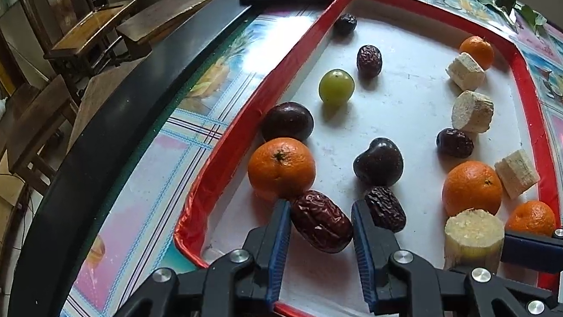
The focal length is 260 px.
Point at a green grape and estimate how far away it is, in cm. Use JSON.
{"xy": [336, 86], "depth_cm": 16.7}
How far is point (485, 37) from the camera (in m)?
0.237
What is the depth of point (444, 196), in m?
0.130
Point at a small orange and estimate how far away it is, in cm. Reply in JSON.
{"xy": [282, 169], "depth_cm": 12.0}
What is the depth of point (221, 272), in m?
0.068
